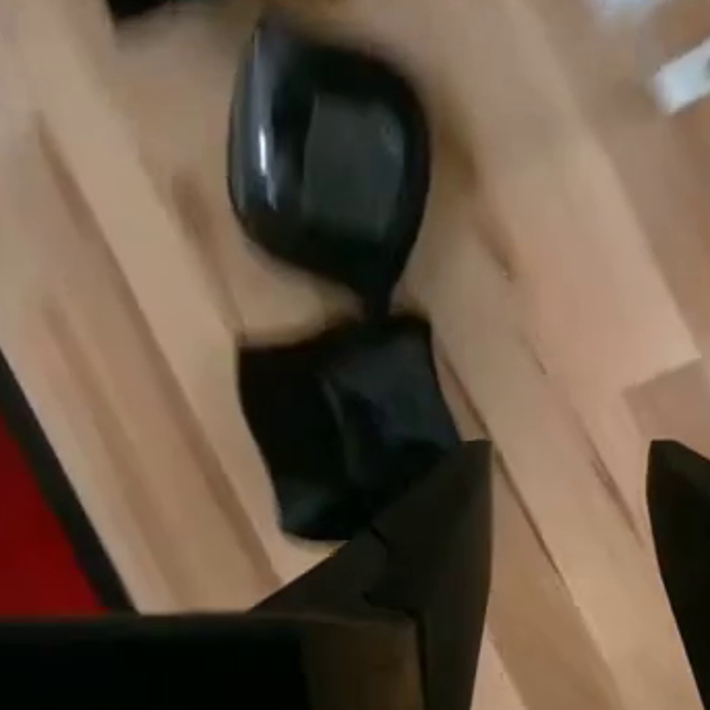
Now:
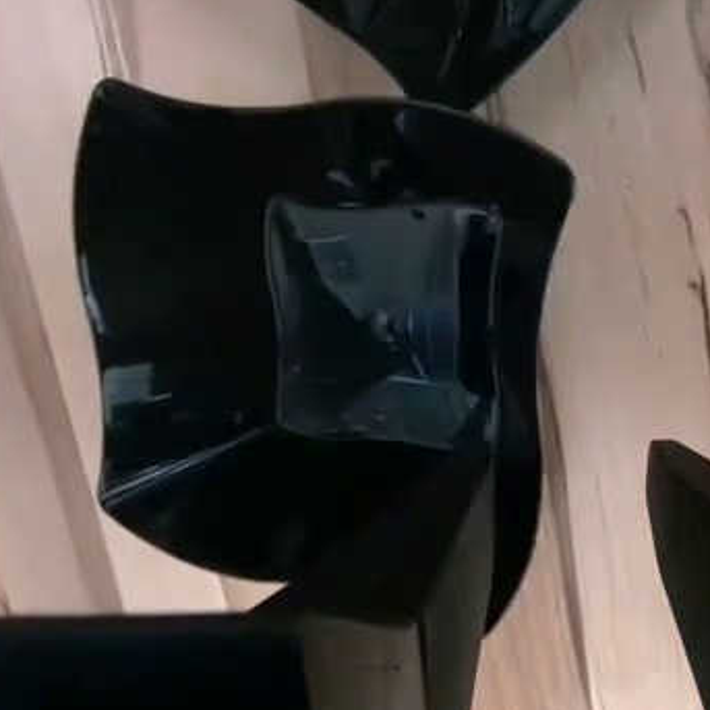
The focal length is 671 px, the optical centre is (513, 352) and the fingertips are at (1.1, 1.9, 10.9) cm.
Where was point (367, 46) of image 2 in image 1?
[339, 279]
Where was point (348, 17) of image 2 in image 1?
[329, 276]
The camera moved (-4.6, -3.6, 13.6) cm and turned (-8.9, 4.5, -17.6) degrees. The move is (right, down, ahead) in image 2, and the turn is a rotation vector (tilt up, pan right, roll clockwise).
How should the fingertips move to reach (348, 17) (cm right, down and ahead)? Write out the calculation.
Match in image 1: (329, 276)
Lens distortion: small
Corrected for the turn = (329, 276) rotated by (8.9, -4.5, 17.6) degrees = (314, 101)
Shift in y = 101 − 17 = 84 px
Pixels from centre = 101 − 352 = -251 px
Depth = (focal length × move down − pixels from centre × move ahead) ÷ shift = (671 × (-3.6) − (-251) × 13.6) ÷ 84 = (-2415.6 − (-3413.6)) ÷ 84 = 998 ÷ 84 = 11.9 cm
Right of the camera = (x − centre x) × depth ÷ focal length = (348 − 513) × 11.9 ÷ 671 = -2.9 cm
Down from the camera = (y − centre y) × depth ÷ focal length = (17 − 352) × 11.9 ÷ 671 = -5.9 cm
Offset = (right, down, depth) − fingertips = (-2.9, -5.9, 11.9) − (1.1, 1.9, 10.9) = (-4.0, -7.8, 1.0) cm
Would closing now pinch that exact spot? no
